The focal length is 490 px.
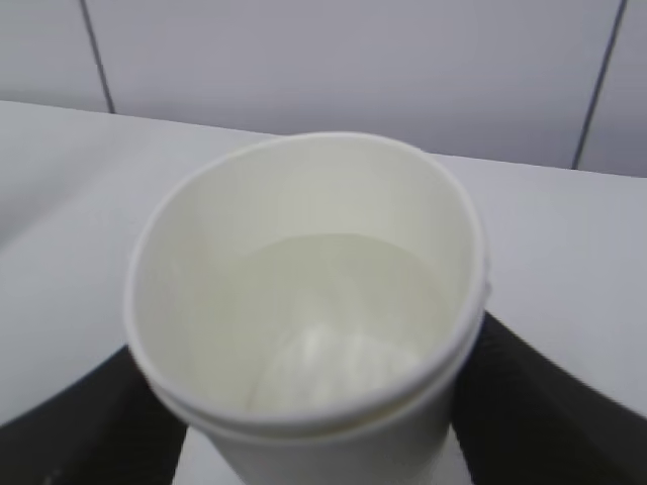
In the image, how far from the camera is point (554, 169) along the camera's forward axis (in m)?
0.330

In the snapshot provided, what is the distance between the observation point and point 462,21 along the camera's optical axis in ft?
1.114

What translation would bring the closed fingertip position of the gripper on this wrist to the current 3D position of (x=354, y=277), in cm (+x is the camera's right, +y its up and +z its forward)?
(0.9, 1.0, 2.1)

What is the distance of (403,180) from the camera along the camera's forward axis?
11.5 centimetres

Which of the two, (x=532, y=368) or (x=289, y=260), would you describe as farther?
(x=289, y=260)

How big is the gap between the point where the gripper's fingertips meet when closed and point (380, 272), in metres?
0.026

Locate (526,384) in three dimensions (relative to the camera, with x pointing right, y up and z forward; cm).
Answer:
(3.2, -2.6, 8.1)

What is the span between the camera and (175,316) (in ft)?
0.343

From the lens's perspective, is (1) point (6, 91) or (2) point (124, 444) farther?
(1) point (6, 91)

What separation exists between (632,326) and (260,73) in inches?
12.25

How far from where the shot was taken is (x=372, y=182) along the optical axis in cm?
12.1

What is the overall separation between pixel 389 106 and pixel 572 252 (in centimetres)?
18.3

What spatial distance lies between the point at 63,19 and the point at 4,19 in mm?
64

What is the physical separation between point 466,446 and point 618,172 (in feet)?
1.117

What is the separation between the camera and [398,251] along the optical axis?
128 millimetres

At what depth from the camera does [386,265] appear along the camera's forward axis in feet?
0.440

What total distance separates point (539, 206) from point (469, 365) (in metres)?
0.227

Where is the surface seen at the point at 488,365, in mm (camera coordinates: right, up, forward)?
(30, -26, 91)

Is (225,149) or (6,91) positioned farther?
(6,91)

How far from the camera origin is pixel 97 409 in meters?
0.075

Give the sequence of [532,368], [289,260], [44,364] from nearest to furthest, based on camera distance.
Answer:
[532,368]
[289,260]
[44,364]

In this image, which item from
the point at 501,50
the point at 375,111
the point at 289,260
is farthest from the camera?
the point at 375,111

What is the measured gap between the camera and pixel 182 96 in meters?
0.436

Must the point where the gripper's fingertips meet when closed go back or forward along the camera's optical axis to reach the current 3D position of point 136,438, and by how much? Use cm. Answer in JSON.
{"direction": "back", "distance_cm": 3.8}

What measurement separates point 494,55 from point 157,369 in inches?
13.08

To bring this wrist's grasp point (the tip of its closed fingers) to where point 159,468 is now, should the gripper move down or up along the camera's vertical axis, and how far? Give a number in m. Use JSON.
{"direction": "down", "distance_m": 0.020}

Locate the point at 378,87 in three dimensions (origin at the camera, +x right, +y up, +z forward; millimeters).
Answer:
(41, 106, 384)
